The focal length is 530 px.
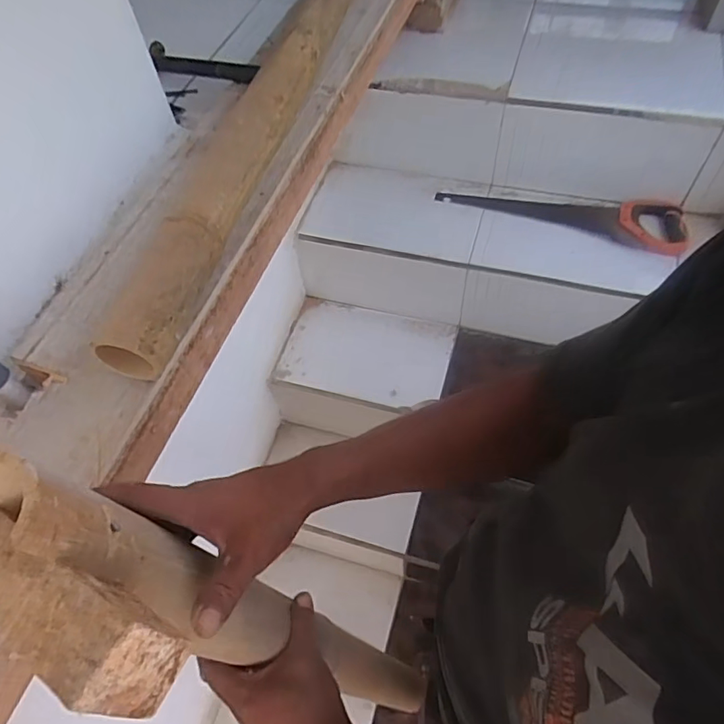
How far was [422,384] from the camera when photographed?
119.8cm

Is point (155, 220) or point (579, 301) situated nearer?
point (155, 220)

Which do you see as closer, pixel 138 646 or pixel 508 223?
pixel 138 646

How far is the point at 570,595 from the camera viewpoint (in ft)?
0.922

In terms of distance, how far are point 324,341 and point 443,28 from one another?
0.795 metres

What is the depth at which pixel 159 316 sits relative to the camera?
50.2cm

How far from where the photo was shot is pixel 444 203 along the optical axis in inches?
46.97

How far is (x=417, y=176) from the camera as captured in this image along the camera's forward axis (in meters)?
1.254

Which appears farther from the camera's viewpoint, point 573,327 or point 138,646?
point 573,327

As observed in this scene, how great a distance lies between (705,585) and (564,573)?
127 millimetres

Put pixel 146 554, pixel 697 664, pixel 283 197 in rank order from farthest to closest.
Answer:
pixel 283 197 > pixel 146 554 > pixel 697 664

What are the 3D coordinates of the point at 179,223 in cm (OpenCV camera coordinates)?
(-19.1, -14.4, 55.2)

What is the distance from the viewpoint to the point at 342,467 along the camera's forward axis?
0.396 m

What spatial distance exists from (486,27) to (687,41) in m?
0.452

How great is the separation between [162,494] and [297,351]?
921 mm

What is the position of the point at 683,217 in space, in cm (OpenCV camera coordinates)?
(66.7, -30.0, 109.5)

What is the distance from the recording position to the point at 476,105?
1095mm

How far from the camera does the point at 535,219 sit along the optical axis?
1119mm

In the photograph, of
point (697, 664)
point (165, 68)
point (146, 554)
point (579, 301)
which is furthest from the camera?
point (579, 301)

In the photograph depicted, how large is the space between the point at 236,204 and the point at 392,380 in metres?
0.673

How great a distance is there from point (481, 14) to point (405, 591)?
4.654 ft

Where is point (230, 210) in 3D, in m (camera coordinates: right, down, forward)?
(-0.145, -0.167, 0.583)

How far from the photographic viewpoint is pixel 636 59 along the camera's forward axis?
1253 mm
